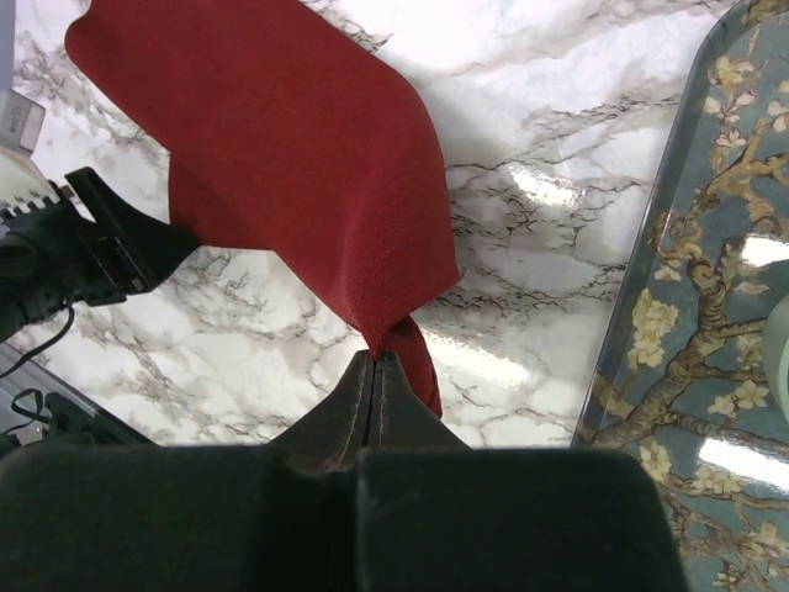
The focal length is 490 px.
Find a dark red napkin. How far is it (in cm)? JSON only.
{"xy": [302, 144], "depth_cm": 36.3}
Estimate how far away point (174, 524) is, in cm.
3.1
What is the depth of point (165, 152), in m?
0.461
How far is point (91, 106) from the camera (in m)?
0.508
